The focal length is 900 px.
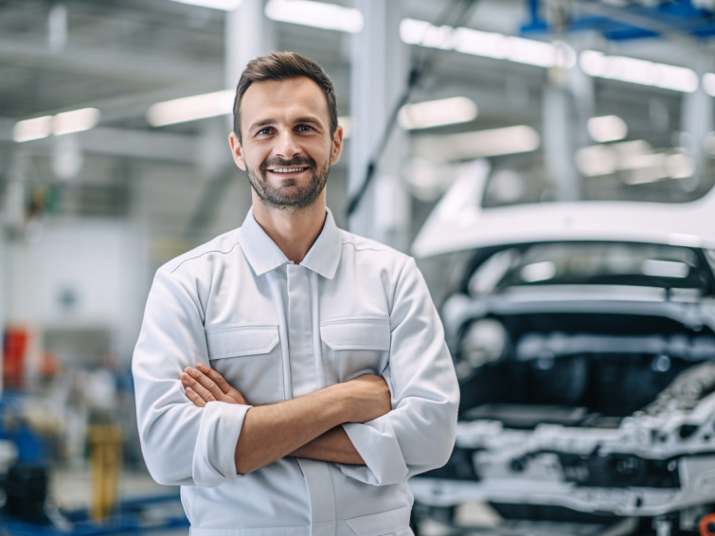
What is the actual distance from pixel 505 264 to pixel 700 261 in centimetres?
117

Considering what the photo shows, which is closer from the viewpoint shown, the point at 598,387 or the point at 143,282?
the point at 598,387

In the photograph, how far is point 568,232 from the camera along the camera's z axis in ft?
14.2

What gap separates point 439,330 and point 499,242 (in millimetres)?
2661

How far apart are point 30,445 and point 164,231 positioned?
253 inches

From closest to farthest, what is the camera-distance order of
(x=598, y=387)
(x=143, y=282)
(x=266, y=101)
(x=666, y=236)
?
(x=266, y=101), (x=666, y=236), (x=598, y=387), (x=143, y=282)

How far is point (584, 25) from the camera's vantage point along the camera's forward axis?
6.55m

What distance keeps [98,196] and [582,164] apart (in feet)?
32.7

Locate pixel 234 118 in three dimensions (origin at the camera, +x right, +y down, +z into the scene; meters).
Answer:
(-0.26, -0.31, 1.88)

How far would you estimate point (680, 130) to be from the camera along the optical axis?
45.3ft

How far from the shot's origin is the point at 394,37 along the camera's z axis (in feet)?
18.2

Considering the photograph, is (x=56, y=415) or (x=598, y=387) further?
(x=56, y=415)

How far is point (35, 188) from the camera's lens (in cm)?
965

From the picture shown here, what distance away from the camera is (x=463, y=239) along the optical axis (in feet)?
15.0

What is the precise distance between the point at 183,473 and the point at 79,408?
9.65 m

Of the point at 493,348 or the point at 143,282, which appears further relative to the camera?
the point at 143,282

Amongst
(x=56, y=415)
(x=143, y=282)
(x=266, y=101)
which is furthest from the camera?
(x=143, y=282)

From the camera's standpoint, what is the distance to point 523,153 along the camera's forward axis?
1584 cm

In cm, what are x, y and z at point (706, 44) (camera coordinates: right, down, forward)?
(263, -168, 677)

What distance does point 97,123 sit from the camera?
31.3 ft

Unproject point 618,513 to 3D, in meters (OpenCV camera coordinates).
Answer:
(1.10, 1.04, 3.79)

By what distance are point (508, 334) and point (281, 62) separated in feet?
11.6

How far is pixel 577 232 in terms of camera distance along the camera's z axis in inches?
169
